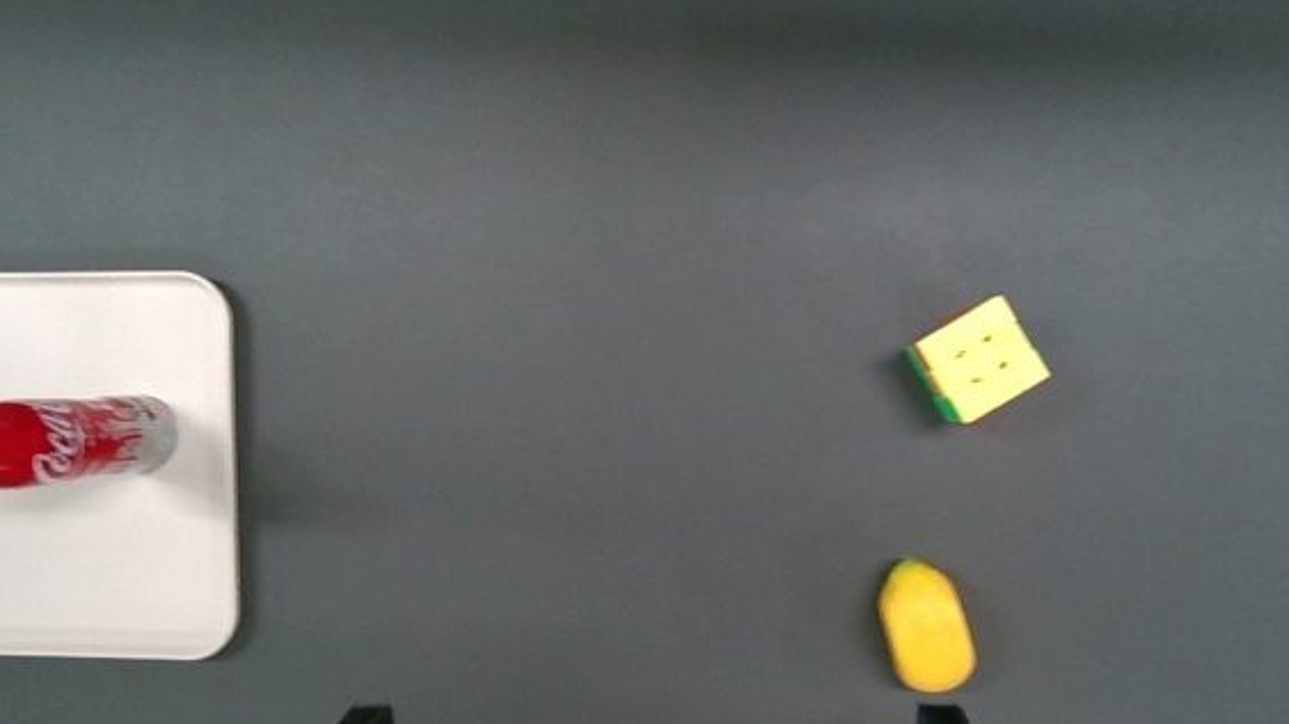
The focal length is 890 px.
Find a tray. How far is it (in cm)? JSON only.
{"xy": [99, 567], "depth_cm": 61.7}
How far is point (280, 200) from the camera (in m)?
0.601
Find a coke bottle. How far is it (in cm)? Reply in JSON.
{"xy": [37, 441], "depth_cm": 49.5}
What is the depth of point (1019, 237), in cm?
57.4
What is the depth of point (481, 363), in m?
0.597
